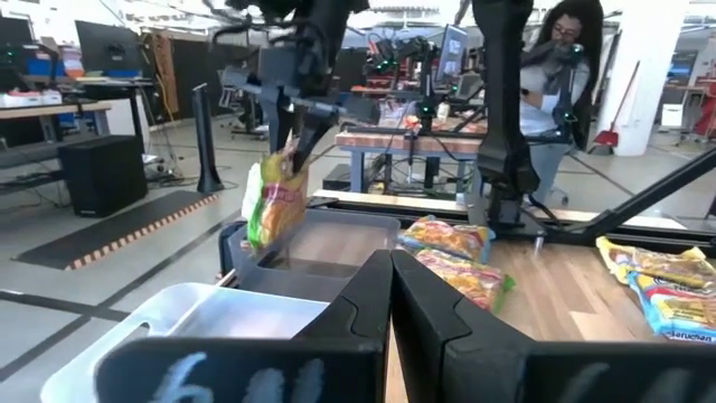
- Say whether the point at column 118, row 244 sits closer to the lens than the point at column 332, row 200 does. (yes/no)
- No.
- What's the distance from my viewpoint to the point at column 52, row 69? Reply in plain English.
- The point at column 52, row 69 sits 3316mm from the camera.
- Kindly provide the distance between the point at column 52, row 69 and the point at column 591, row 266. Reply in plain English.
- The point at column 52, row 69 and the point at column 591, row 266 are 4441mm apart.
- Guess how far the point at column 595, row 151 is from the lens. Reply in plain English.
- Relative to the camera, the point at column 595, row 151 sits at a depth of 5006mm.
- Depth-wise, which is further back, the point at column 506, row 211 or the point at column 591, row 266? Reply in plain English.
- For the point at column 506, row 211 versus the point at column 591, row 266, the deeper object is the point at column 506, row 211.
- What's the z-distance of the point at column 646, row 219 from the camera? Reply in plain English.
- From the look of it, the point at column 646, row 219 is 683mm from the camera.
